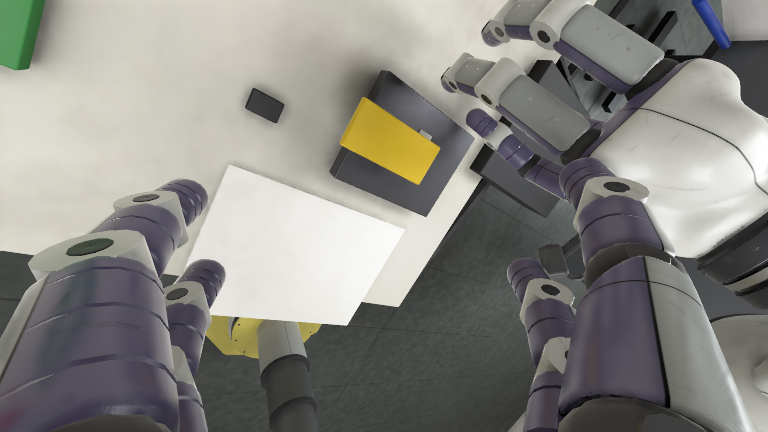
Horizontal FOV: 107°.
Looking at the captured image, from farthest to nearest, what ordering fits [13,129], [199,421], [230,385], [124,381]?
1. [230,385]
2. [13,129]
3. [199,421]
4. [124,381]

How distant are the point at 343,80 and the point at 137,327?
0.300 meters

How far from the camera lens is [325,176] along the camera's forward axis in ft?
1.161

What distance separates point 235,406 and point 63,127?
1.811 metres

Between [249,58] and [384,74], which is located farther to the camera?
[384,74]

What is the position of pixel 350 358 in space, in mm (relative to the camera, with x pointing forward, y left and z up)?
(1811, 212, -903)

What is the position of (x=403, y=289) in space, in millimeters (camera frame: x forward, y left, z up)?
(519, -35, -134)

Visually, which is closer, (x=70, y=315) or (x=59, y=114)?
(x=70, y=315)

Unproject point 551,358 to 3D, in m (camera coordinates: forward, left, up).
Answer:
(0.130, -0.076, -0.065)

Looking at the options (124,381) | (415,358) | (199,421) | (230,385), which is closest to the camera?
(124,381)

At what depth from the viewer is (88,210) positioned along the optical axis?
266 mm

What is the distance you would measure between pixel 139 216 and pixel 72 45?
0.208 meters

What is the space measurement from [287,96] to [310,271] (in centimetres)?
23.1

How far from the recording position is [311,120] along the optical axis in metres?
0.317

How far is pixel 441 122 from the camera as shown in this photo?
0.358m

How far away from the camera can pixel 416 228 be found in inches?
18.24

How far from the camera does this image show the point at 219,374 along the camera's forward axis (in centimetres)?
140.8

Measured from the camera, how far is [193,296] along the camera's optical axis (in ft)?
0.539

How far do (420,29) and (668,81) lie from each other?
23.7cm

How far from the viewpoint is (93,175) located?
0.842 feet

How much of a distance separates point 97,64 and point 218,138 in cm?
9.6

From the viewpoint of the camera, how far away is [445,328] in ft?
7.069
